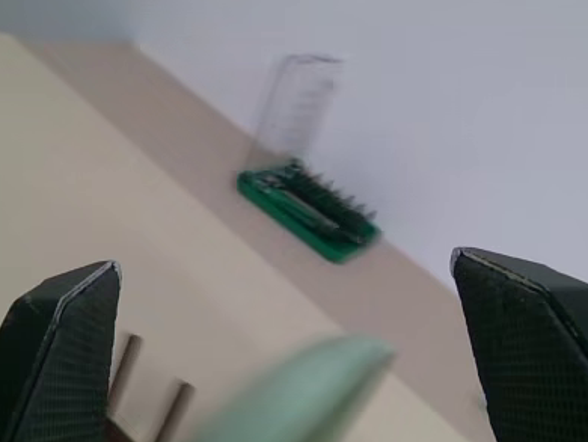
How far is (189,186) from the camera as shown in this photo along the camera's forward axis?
0.658 metres

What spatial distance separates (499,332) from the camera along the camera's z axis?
8.9 cm

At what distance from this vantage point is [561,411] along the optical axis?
0.073m

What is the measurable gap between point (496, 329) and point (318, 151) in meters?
0.654

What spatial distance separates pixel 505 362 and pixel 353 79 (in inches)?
25.17

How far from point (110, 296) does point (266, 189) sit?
1.904ft

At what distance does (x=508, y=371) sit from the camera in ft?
0.282

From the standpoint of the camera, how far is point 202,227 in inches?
23.36

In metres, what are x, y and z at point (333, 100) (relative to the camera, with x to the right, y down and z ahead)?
(0.045, -0.141, 0.716)

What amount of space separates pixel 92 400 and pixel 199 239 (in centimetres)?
49.5

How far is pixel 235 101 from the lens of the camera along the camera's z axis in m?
0.792

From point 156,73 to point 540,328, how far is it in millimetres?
845

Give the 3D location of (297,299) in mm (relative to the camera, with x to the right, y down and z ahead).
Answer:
(3, 72, 551)

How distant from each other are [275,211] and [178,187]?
10.9 cm

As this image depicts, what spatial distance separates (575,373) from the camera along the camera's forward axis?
0.232ft

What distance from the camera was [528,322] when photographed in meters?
0.080

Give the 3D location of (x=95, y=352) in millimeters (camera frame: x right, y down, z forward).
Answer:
(-29, 19, 84)

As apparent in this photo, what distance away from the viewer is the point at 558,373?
74mm
